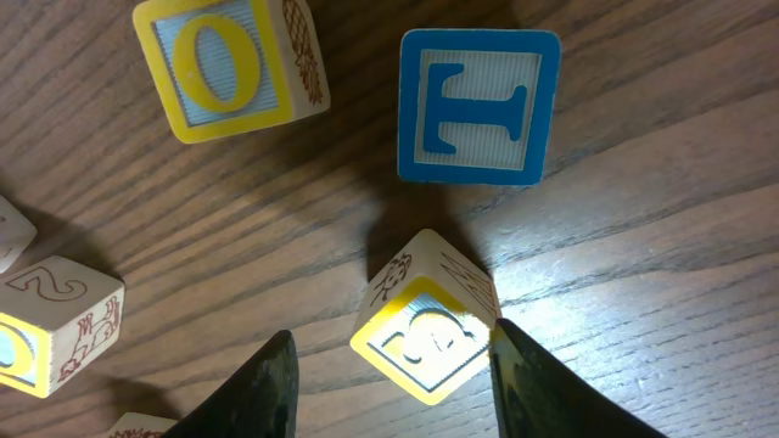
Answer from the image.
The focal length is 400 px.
Question: Scanning upward from the bottom edge of the image, which of the blue cube located at (477, 72) or the light-wood cube located at (61, 298) do you hit first?
[a] the light-wood cube [b] the blue cube
Answer: a

Question: Suppose the camera were aimed squarely at the light-wood cube located at (61, 298). Which way, left or right, should it pan to center the blue cube located at (477, 72)?
[a] right [b] left
Answer: a

Question: In the camera image, the light-wood cube located at (61, 298) is present on which side of the blue cube located at (477, 72): right or left?
[a] left [b] right
Answer: a

